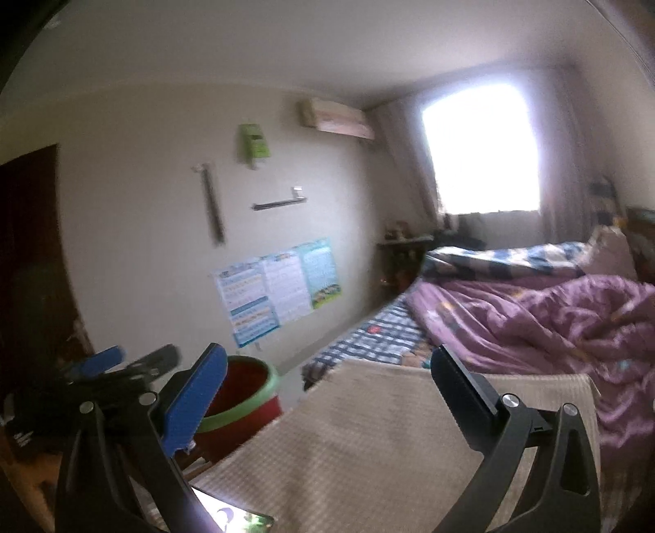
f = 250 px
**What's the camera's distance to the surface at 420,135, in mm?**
about 2423 mm

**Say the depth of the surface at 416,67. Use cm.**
about 181.6 cm

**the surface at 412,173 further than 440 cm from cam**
nope

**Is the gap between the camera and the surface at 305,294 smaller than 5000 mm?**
yep

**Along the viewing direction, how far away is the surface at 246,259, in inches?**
about 69.7 in

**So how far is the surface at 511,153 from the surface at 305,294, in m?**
about 2.582 m

